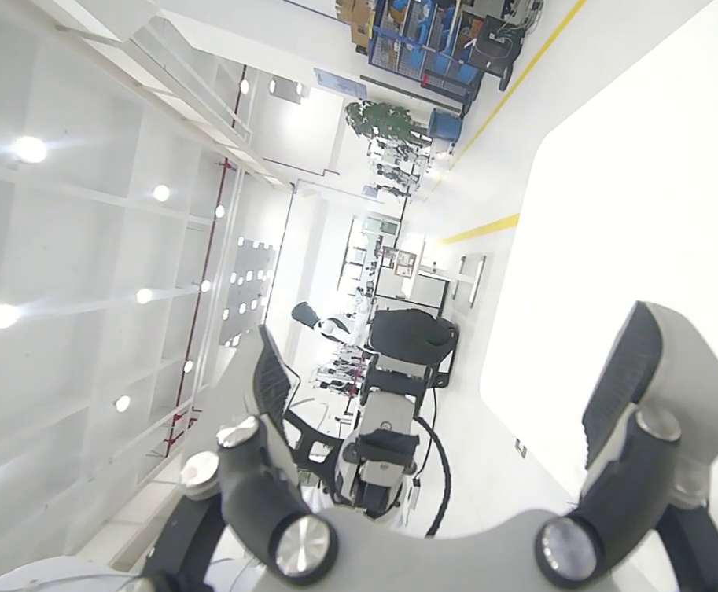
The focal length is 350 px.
Q1. Let me know whether the spot at pixel <685, 435> is farther from the camera than 28mm.
[1] Yes
[2] No
A1. [1]

Q2. From where this photo was taken, how far away is the spot at pixel <102, 381>?
[1] 2764mm
[2] 28846mm
[3] 6040mm
[4] 13200mm
A2. [3]

Q3. How far would I have to move to get from the spot at pixel <685, 435> to the spot at pixel <34, 321> in a straight line?
[1] 18355mm
[2] 6119mm
[3] 3533mm
[4] 10598mm
A3. [2]

Q4. Estimate the distance that separates the spot at pixel <691, 31> and the spot at pixel <144, 369>.
[1] 11286mm
[2] 7428mm
[3] 17149mm
A4. [2]

Q5. Tell me which of the spot at pixel <34, 321> and the spot at pixel <144, 369> sits nearer to the lens.
[1] the spot at pixel <34, 321>
[2] the spot at pixel <144, 369>
A5. [1]

